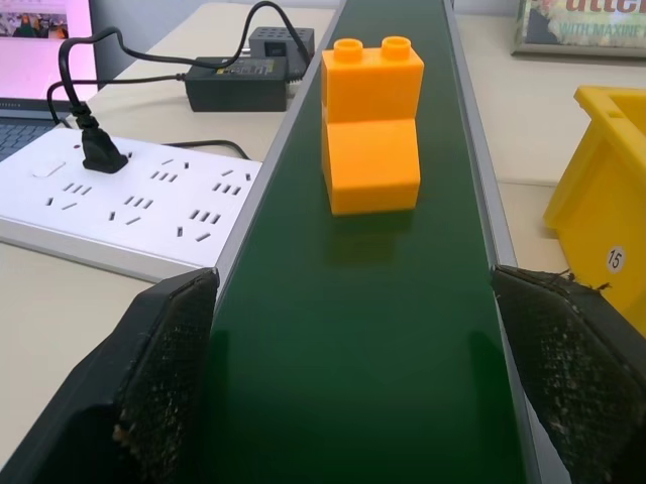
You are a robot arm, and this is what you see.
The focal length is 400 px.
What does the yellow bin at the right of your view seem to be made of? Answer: The yellow bin seems to be made of plastic.
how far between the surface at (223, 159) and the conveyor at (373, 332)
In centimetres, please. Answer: 18
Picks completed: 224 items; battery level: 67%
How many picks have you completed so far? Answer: I have completed 224 picks so far.
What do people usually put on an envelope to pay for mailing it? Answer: A postage stamp
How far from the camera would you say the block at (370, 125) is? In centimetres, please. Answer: 13
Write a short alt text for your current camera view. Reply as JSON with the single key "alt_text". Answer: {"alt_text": "Two dark gripper fingers over a green belt carrying orange toy bricks, with a white power strip on the left and a yellow bin on the right."}
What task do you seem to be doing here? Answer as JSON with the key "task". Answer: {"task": "picking up orange toy bricks from a green belt"}
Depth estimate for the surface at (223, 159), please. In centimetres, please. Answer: 25
